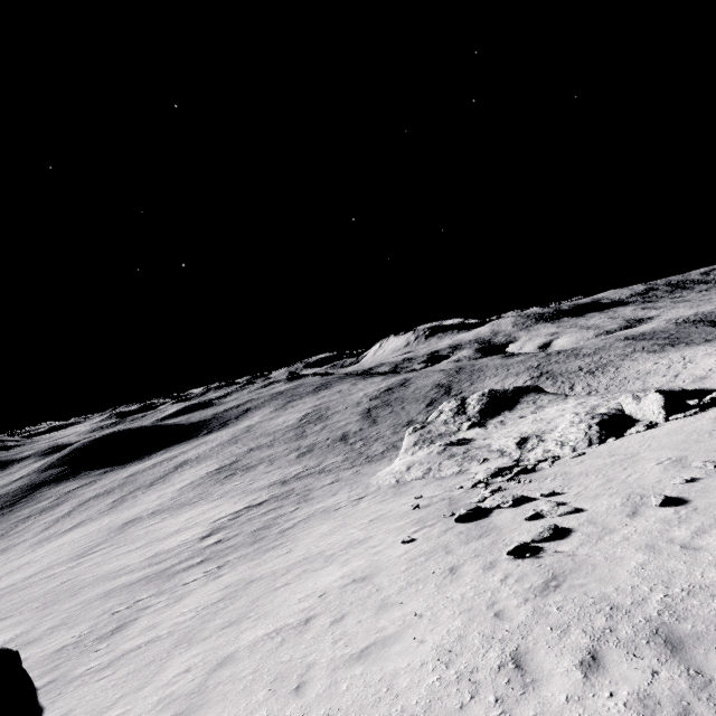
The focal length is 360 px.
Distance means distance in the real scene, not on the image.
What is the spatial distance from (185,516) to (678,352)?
71456 millimetres

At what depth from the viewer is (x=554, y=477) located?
16.3 meters

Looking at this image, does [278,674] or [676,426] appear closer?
[278,674]

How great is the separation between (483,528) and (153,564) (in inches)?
861

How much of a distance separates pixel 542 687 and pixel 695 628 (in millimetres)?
2456

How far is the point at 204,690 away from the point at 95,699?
369 cm

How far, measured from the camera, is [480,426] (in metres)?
39.1

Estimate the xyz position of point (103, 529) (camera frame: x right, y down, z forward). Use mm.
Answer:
(-33414, 22545, 47000)

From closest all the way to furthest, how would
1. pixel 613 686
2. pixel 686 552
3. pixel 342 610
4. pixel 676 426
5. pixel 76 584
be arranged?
pixel 613 686, pixel 686 552, pixel 342 610, pixel 676 426, pixel 76 584

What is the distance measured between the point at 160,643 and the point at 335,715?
856 centimetres

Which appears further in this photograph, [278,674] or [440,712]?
[278,674]

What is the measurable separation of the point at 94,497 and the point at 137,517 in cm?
4013

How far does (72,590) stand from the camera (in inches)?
889

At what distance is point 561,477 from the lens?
15914mm

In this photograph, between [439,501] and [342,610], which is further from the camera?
[439,501]

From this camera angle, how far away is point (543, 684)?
5160mm

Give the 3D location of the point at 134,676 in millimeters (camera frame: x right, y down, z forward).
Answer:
(-6010, 8571, 9641)

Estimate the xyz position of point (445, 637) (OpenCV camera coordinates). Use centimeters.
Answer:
(171, 544, 697)

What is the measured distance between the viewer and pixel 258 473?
52.2 metres

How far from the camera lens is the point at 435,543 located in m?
12.5

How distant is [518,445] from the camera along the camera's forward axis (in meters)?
26.8

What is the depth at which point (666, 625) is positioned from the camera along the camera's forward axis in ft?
18.0

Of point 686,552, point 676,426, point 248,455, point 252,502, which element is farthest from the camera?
point 248,455
